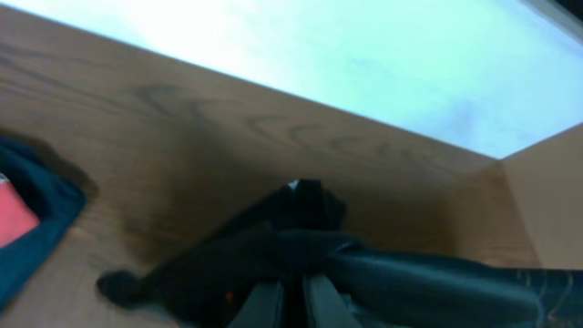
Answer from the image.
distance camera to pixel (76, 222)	38.5 centimeters
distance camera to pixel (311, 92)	66.7 centimeters
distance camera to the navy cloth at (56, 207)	32.2 centimeters
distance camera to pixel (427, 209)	72.0 centimeters
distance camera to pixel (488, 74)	64.1 centimeters
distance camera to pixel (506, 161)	98.8 centimeters
